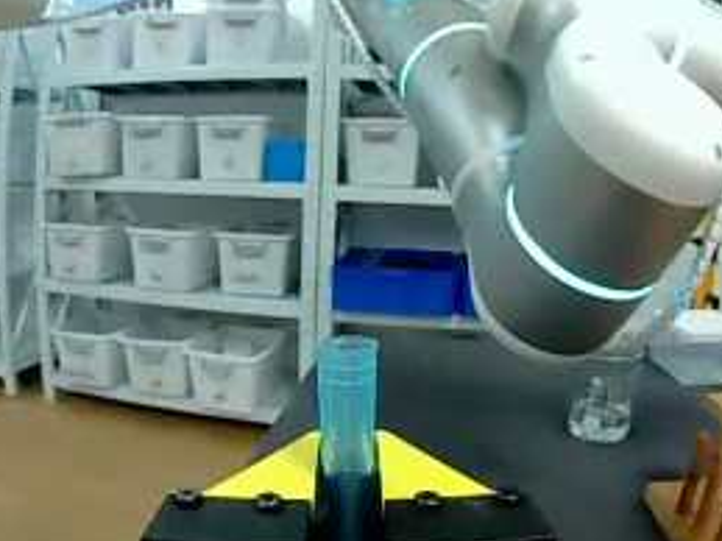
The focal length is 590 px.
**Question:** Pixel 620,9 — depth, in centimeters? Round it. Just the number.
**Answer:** 29

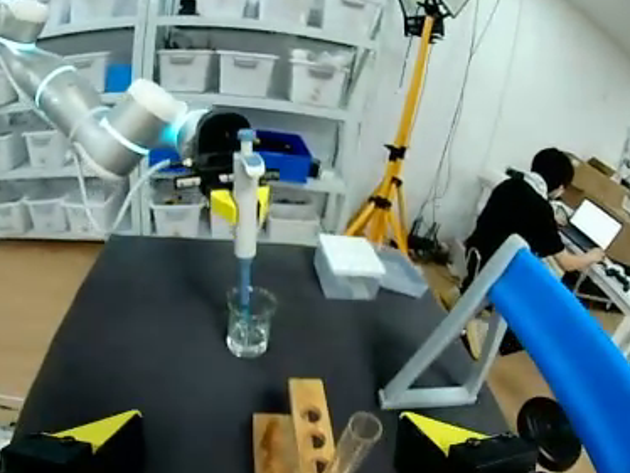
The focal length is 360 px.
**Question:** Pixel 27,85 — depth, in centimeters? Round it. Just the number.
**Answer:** 44

